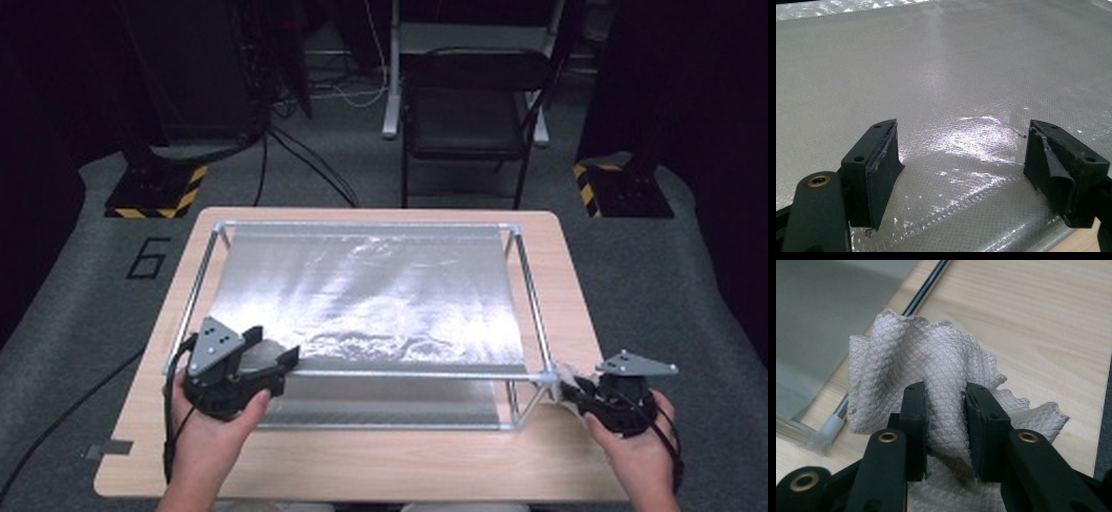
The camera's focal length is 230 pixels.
the crumpled white quilted cloth @ <922, 360> observed depth	4.7 inches
distance the crumpled white quilted cloth @ <922, 360> to point <1088, 314>	7.4 inches
range point <847, 478> to point <818, 374>	5.7 inches
deeper object, point <1088, 314> vs point <941, 359>	Point <1088, 314>
depth of point <818, 374>	7.2 inches
